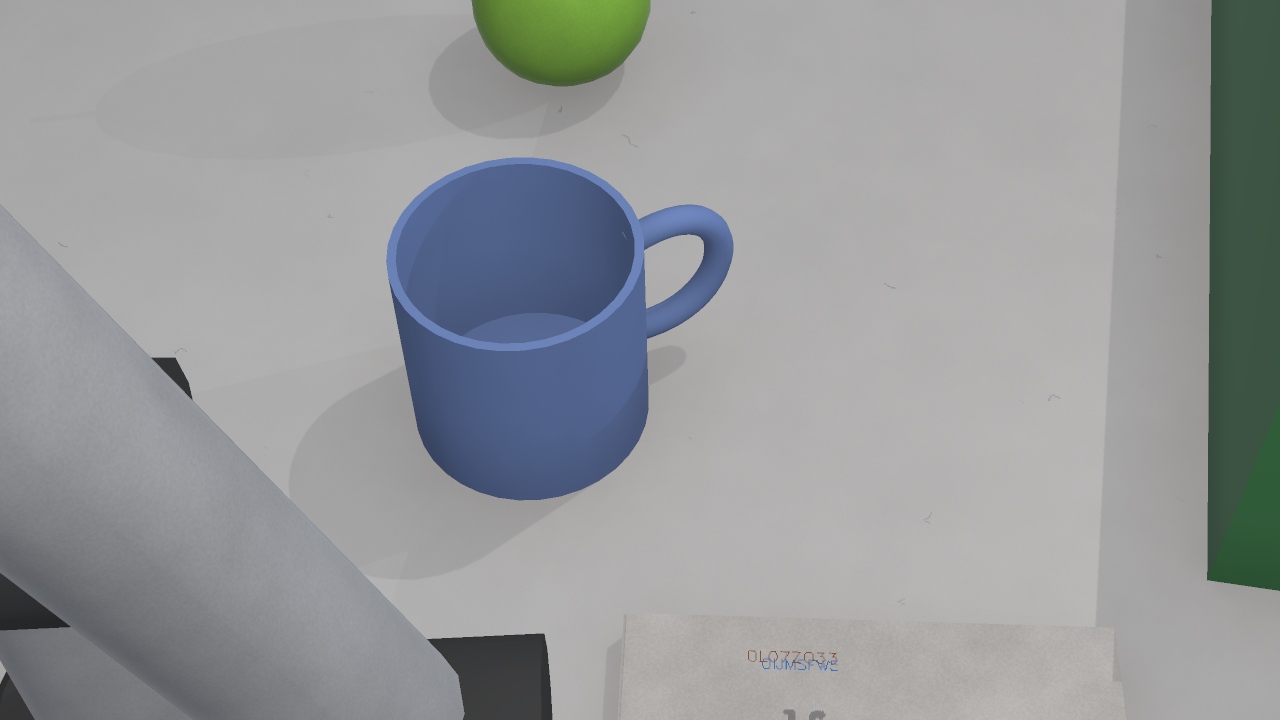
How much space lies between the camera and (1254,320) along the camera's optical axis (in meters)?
0.587

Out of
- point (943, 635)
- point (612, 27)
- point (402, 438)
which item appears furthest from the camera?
point (612, 27)

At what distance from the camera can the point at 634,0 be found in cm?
72.1

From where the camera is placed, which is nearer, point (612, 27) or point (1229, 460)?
point (1229, 460)

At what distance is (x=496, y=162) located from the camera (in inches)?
24.34

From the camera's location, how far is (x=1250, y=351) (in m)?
0.587

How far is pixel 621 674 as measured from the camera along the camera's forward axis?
1.893ft

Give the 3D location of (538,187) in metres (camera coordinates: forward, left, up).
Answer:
(0.626, 0.034, 0.057)

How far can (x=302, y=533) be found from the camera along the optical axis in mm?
411

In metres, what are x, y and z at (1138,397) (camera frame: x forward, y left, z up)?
(0.654, -0.173, -0.013)

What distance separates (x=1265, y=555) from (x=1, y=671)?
400 millimetres

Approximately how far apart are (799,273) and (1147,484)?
0.480 feet

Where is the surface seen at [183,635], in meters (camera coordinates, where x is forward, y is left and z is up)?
(0.386, 0.093, -0.056)

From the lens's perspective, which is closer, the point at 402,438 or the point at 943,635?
the point at 943,635

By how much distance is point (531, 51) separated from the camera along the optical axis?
0.717 meters

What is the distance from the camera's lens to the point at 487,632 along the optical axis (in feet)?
1.974

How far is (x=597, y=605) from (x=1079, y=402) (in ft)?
0.602

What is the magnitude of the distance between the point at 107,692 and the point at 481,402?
0.497ft

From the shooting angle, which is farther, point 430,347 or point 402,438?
point 402,438

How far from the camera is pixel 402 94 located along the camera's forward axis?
0.755m

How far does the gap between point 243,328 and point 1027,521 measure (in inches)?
11.21

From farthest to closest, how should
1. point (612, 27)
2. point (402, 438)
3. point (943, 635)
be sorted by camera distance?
point (612, 27) → point (402, 438) → point (943, 635)

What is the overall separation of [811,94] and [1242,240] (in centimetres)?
19.1
